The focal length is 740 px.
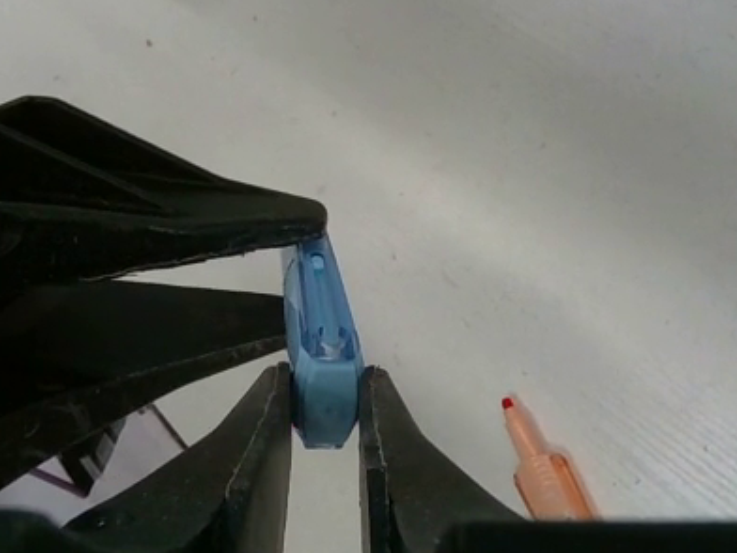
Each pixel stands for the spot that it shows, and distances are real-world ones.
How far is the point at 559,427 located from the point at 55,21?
51.9cm

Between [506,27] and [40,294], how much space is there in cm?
27.3

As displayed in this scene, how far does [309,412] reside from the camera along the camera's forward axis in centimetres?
13.8

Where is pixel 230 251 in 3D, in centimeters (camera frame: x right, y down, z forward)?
(-3.1, -0.6, 16.6)

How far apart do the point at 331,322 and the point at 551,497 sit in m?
0.230

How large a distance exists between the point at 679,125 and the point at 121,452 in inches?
17.13

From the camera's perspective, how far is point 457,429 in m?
0.381

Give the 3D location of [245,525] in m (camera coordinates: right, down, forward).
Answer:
(-0.014, 0.027, 0.080)

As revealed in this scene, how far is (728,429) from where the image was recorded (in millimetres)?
307

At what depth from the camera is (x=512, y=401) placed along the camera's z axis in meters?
0.360

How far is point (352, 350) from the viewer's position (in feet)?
0.469

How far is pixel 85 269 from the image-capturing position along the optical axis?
0.479 feet

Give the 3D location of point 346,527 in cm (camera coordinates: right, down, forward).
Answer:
(-1.2, 14.5, 42.0)

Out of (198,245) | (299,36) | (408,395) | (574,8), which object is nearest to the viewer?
(198,245)

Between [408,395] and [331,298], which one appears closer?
[331,298]

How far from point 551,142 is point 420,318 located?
0.371 feet

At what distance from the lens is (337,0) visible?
43.5cm

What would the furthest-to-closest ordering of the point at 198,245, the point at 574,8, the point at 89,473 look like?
the point at 89,473, the point at 574,8, the point at 198,245

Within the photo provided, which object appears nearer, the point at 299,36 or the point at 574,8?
the point at 574,8

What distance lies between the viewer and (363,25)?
42.3cm

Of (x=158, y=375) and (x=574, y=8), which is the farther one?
(x=574, y=8)

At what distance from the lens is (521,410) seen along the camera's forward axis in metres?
0.358

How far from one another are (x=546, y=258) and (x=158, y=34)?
335 mm
